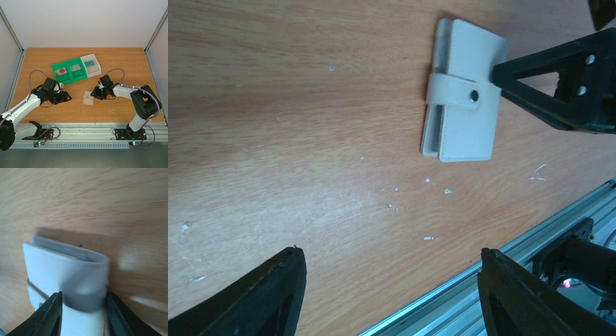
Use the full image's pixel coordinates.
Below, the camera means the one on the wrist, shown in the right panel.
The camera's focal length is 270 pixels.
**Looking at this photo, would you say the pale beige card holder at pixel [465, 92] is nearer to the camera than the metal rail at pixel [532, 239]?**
yes

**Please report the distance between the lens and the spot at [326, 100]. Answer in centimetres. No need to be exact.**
17 centimetres

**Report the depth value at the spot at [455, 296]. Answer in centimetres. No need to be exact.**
30 centimetres

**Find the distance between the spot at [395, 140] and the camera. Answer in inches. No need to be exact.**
8 inches

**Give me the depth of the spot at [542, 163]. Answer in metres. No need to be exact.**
0.35 metres

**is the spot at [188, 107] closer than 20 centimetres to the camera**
yes

